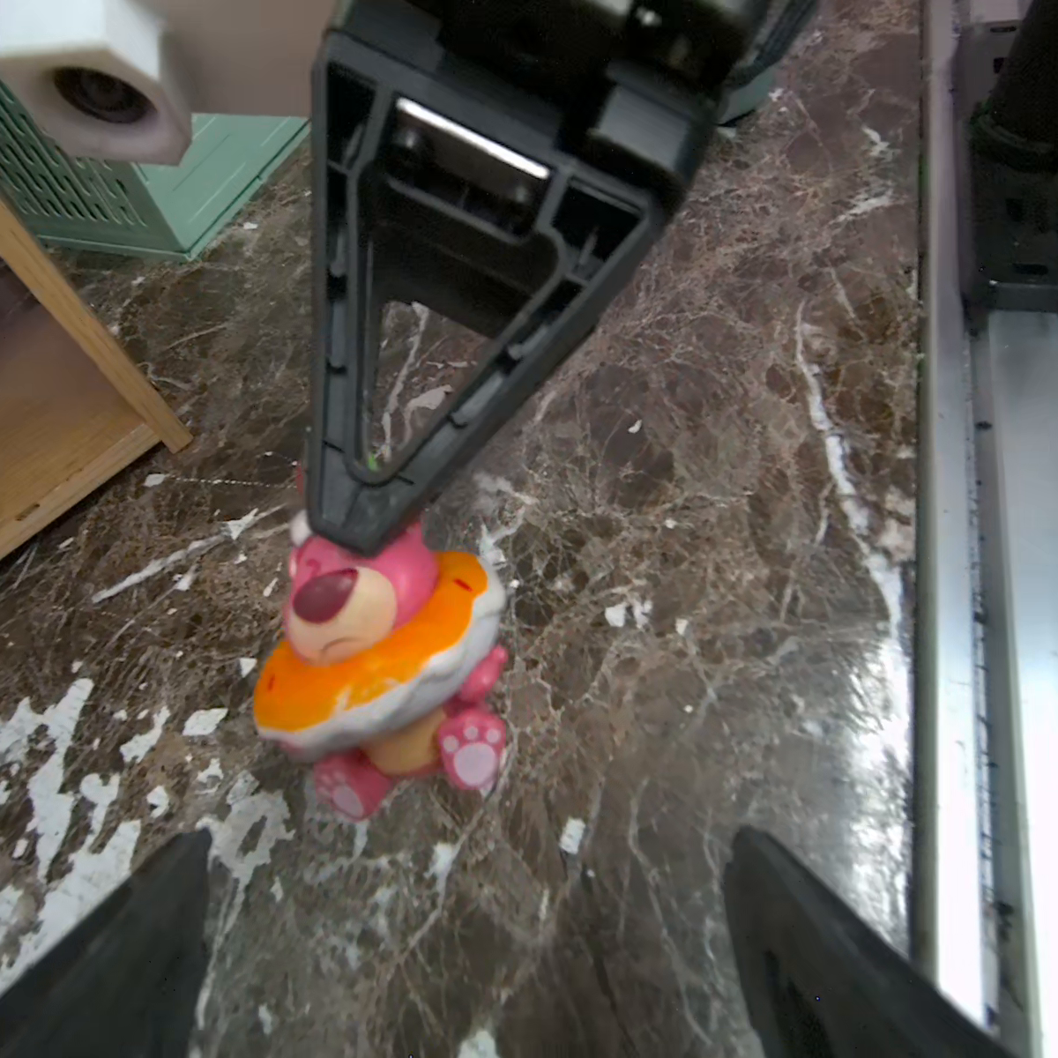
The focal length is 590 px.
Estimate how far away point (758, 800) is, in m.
0.162
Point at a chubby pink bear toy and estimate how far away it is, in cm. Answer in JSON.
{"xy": [382, 670], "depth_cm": 10.5}
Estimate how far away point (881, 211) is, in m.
0.270
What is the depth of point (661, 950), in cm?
15.0
